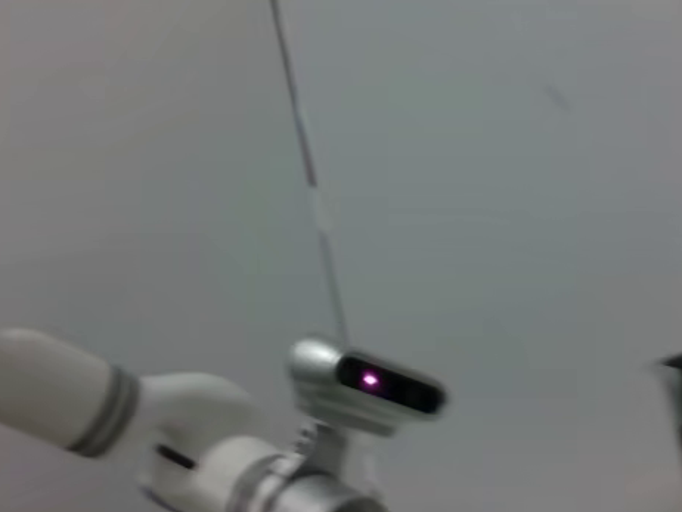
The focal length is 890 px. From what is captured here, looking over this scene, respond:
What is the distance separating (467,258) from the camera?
785 mm

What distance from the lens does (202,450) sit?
1.687ft

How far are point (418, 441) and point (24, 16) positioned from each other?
48.7 centimetres

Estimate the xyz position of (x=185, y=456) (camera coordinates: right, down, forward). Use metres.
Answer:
(-0.088, 0.114, 0.515)

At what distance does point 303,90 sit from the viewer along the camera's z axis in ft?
2.539

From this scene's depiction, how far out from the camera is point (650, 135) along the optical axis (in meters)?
0.795

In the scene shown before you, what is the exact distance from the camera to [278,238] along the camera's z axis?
0.772 m

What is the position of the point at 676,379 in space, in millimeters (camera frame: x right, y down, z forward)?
(189, 70, 496)

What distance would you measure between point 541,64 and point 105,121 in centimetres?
37.9

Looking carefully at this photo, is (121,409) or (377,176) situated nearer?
(121,409)

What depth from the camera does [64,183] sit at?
2.487ft

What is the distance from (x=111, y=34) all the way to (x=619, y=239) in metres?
0.474

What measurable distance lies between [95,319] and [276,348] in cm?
15.1

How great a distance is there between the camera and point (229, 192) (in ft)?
2.523

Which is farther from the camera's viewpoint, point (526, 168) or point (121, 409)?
point (526, 168)

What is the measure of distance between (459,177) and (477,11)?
148mm

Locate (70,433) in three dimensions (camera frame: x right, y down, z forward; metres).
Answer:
(-0.142, 0.093, 0.483)

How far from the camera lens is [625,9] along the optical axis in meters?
0.793

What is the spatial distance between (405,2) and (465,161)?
14.8cm

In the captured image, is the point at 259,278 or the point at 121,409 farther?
the point at 259,278

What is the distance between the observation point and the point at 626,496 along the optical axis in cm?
79.9
